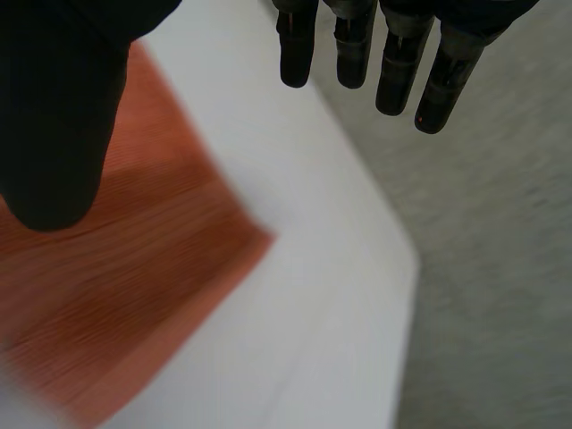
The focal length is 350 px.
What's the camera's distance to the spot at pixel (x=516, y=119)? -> 46 centimeters
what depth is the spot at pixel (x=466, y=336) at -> 61 centimeters
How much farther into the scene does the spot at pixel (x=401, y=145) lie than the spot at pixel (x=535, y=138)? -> 9 centimeters
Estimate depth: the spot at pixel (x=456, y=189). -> 53 centimeters
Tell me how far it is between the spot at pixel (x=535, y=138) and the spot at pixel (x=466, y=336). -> 34 centimeters
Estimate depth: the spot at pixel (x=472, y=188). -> 52 centimeters
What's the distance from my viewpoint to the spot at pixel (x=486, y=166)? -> 50 centimeters
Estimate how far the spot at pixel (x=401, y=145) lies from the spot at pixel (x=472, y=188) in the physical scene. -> 12 centimeters
